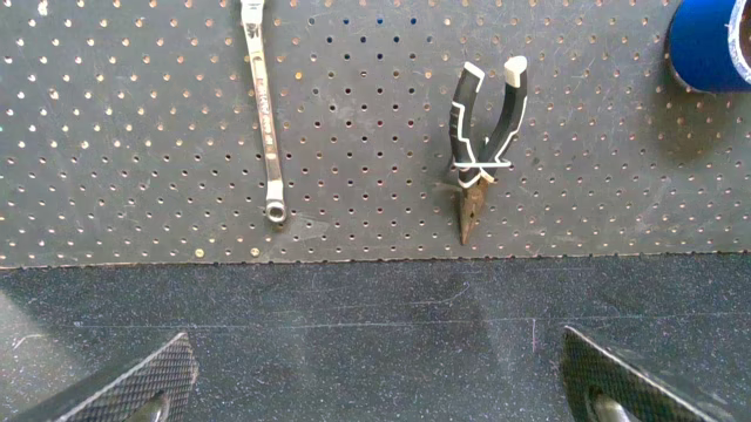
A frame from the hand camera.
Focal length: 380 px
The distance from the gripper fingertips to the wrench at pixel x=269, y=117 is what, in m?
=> 0.249
